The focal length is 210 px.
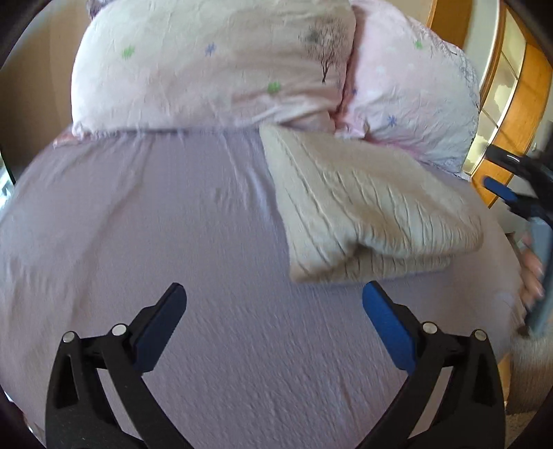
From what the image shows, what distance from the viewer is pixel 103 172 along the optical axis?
20.9 cm

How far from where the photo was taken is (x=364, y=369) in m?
0.12

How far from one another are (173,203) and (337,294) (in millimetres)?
178

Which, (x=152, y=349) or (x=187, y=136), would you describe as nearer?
(x=152, y=349)

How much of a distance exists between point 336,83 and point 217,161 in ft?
0.82

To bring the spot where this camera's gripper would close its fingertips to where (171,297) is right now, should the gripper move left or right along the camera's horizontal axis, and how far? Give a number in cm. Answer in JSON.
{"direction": "left", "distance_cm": 5.0}

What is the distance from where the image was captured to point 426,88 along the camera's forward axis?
0.27 metres

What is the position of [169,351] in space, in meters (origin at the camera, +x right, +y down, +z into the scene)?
(-0.073, 0.085, 0.115)

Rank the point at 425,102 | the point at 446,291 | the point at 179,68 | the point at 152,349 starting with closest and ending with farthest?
the point at 152,349, the point at 446,291, the point at 179,68, the point at 425,102

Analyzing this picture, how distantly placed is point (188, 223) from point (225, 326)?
10.1 cm

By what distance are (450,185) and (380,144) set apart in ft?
0.66

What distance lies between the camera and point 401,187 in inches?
6.84

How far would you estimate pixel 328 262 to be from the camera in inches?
5.46

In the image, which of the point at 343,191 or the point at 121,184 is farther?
the point at 121,184

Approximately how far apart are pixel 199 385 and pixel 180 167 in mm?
231

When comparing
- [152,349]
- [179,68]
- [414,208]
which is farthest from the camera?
[179,68]

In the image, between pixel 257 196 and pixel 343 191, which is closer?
pixel 343 191

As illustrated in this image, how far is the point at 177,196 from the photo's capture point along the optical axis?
0.676ft

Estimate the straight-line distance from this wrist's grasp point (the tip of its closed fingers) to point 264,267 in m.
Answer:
0.04

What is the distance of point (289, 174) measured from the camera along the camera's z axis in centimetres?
17.7

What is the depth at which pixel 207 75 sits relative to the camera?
9.36 inches

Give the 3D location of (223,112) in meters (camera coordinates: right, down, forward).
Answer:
(-0.077, -0.173, 0.280)

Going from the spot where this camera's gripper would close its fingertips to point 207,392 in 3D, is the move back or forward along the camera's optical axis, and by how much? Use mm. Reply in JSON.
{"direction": "back", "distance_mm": 29}

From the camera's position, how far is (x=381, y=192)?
0.531 ft

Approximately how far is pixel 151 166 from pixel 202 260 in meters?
0.16

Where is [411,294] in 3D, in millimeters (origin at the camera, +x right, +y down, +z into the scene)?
(137, 68, 174)

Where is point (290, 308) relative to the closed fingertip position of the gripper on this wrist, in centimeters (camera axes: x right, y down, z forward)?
(1.2, 2.7, 2.2)
